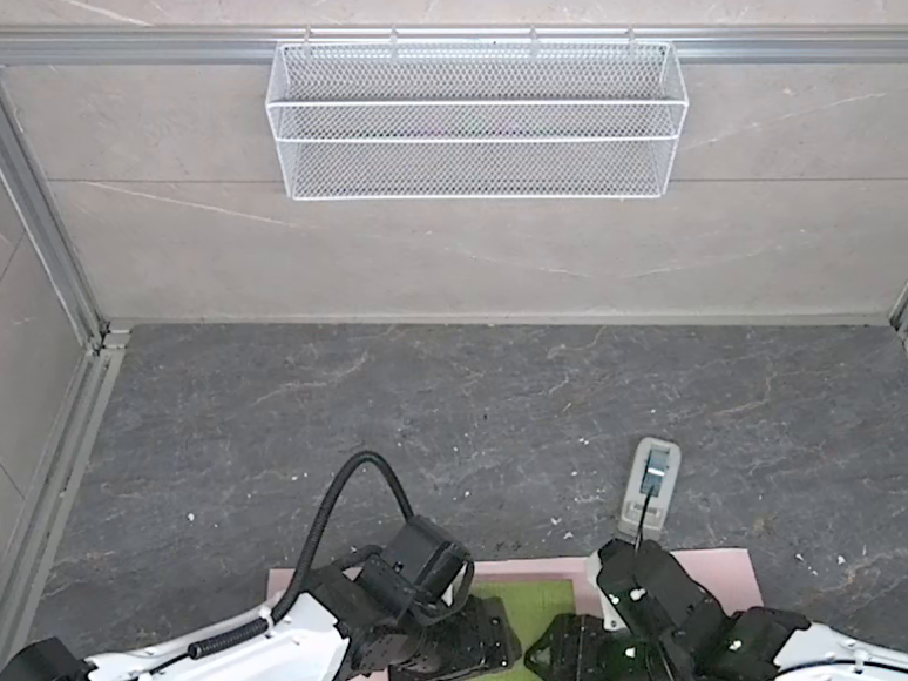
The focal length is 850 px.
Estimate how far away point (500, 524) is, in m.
1.024
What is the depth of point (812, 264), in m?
1.199
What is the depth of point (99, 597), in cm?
97.4
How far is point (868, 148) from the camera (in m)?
1.051
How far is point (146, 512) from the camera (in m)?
1.032
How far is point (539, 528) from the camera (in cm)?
102.3
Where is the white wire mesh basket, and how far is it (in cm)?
(356, 130), 95.5 cm
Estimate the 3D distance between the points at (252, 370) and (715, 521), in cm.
63.7
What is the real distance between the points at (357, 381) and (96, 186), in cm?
41.4
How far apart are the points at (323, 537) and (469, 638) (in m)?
0.191
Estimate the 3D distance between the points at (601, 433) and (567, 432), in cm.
4.4
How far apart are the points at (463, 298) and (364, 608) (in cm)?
67.1
